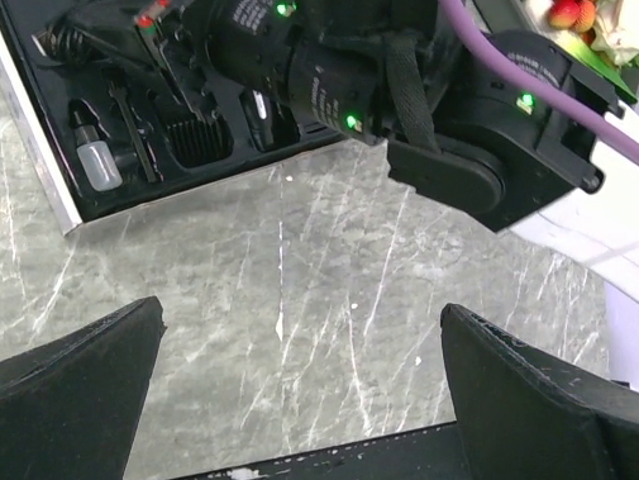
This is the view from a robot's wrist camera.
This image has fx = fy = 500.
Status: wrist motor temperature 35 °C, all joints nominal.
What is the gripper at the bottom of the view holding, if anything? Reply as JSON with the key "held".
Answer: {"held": null}
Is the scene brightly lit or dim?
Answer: Brightly lit
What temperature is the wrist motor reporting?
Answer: 35 °C
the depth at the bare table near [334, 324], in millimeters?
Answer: 485
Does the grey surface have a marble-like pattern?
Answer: Yes, it has pale veins running through it like marble.
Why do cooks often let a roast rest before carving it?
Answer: Resting helps the meat keep more of its juices when it is cut.
